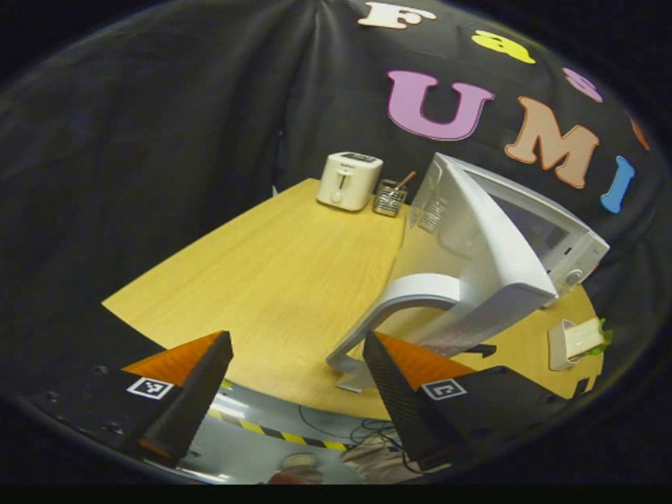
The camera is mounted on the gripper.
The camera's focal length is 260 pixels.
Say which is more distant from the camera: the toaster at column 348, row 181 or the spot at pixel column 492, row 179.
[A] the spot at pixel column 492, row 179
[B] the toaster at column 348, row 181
[B] the toaster at column 348, row 181
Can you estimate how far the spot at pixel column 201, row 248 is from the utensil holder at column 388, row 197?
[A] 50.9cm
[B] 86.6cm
[A] 50.9cm
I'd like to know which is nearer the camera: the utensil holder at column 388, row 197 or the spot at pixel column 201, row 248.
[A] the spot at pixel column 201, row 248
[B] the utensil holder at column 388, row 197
[A] the spot at pixel column 201, row 248
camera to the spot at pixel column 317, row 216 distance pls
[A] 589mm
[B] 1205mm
[A] 589mm
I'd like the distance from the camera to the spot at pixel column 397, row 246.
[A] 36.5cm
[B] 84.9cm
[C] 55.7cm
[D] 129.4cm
[C] 55.7cm
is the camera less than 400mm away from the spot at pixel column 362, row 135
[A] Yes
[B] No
[B] No
